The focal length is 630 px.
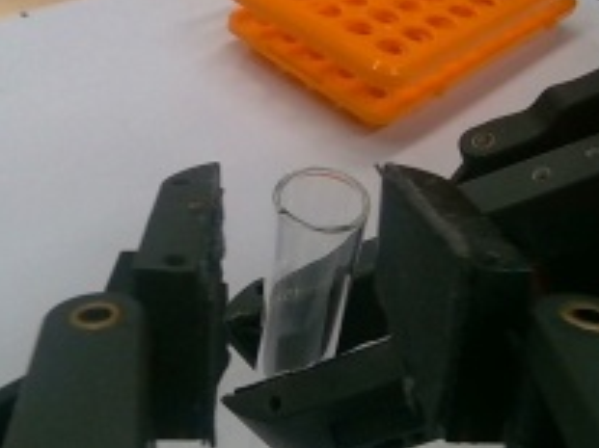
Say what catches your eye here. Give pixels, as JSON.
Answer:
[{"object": "clear glass tube", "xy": [308, 276]}]

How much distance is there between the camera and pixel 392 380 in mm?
109

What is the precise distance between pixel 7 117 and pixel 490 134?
26.0 cm

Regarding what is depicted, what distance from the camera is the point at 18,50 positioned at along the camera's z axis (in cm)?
35.0

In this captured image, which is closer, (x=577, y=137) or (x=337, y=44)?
(x=577, y=137)

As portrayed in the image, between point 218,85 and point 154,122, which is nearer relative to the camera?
point 154,122

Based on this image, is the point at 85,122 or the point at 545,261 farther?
the point at 85,122

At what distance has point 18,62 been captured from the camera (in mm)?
343

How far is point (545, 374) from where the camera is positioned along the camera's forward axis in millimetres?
69

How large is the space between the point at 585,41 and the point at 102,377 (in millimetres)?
483

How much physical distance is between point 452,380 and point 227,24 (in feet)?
1.20

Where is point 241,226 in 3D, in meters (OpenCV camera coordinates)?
(-0.027, 0.001, 0.286)

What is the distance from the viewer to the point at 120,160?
0.30 metres

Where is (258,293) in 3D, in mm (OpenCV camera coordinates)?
(-9, 15, 140)

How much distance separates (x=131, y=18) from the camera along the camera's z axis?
393 mm

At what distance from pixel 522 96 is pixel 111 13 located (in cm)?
26.4

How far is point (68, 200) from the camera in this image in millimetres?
279

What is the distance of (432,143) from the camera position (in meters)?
0.35
